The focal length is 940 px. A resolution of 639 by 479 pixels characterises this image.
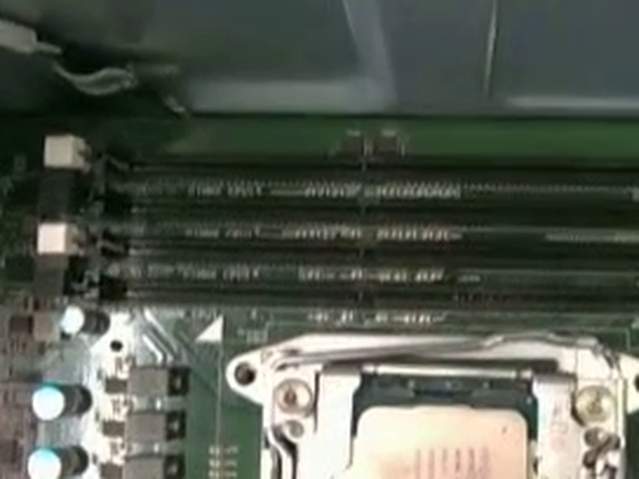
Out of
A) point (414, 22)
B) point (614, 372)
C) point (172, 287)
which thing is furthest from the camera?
point (172, 287)

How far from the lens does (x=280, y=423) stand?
215 mm

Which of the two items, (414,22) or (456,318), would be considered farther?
(456,318)

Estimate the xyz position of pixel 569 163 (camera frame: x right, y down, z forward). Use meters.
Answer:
(0.059, -0.018, 0.218)

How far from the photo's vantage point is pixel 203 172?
23.1 cm

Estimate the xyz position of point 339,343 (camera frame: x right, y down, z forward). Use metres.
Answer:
(0.005, 0.025, 0.219)

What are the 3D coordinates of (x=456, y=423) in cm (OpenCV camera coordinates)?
(3.1, 4.2, 20.6)

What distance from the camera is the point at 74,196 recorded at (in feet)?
0.734

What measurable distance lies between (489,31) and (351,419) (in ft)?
0.299

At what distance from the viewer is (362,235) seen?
22.3cm

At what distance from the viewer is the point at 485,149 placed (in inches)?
8.78

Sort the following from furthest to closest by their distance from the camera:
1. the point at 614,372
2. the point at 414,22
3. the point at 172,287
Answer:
the point at 172,287 > the point at 614,372 > the point at 414,22

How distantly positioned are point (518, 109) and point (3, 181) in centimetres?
12.8

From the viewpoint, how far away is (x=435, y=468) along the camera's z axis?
205 mm

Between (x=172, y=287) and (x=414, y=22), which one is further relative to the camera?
(x=172, y=287)

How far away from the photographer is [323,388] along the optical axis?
0.214 meters

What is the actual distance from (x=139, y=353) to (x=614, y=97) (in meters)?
0.127

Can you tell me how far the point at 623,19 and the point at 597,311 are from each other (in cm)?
7.2

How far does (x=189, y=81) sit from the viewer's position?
223 millimetres

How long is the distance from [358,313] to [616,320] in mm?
61

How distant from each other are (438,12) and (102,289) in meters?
0.105

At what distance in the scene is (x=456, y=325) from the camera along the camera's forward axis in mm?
217
